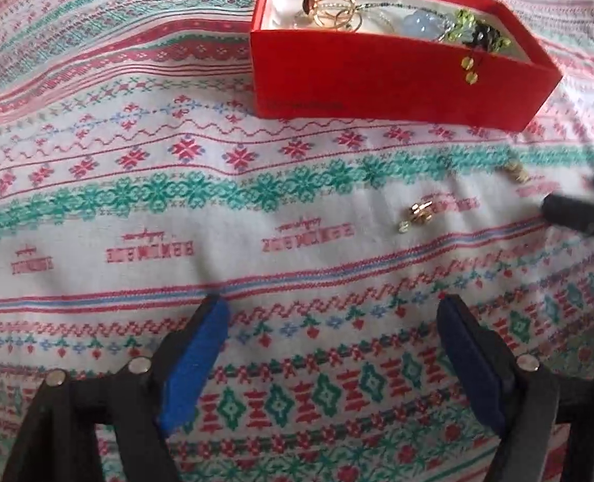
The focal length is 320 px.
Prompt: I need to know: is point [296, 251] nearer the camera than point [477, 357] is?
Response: Nope.

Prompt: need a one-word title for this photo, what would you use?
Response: Jewelry

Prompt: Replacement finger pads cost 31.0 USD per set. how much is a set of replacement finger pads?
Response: A set of replacement finger pads costs 31.0 USD.

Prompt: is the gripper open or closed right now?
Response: open

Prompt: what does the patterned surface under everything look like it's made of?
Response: woven fabric

